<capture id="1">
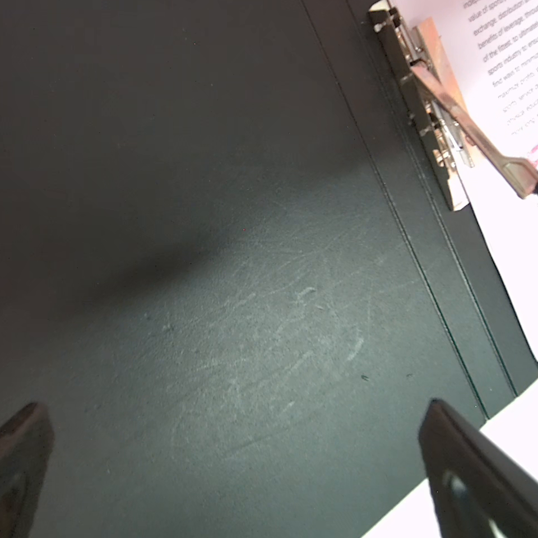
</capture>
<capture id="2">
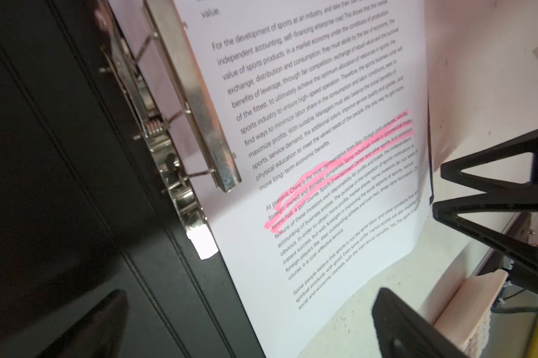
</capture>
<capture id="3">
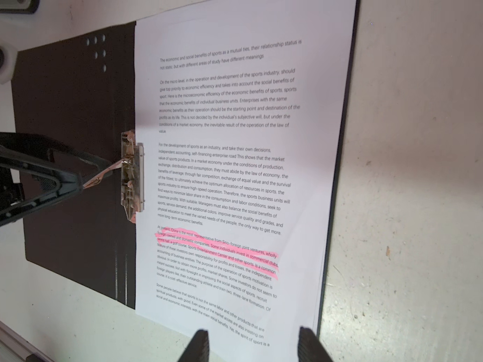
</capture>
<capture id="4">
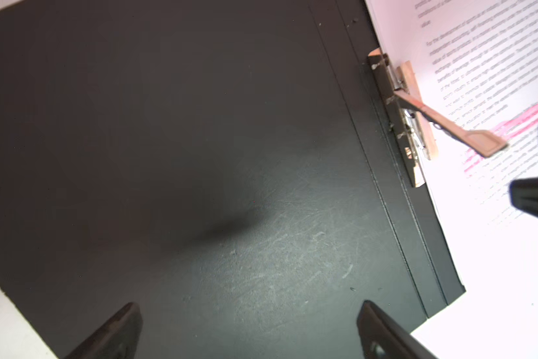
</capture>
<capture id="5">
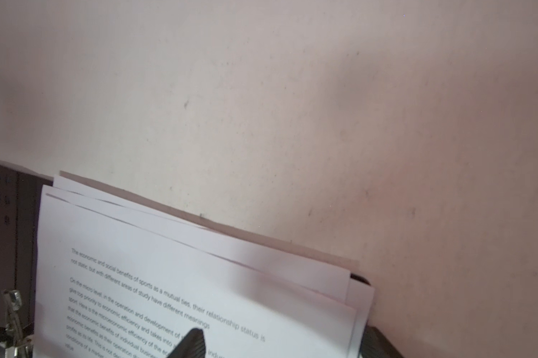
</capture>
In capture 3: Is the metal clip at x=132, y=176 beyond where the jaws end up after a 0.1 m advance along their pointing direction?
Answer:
Yes.
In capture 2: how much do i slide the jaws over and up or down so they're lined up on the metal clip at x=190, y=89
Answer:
Left 0.019 m; up 0.071 m.
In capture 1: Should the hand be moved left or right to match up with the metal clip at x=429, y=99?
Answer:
Right.
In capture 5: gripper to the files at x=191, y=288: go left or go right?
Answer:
Left.
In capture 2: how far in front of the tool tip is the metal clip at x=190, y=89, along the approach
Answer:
0.028 m.
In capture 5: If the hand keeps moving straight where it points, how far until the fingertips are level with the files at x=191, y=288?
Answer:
0.035 m.
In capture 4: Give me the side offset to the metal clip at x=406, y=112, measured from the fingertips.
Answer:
Right 0.120 m.
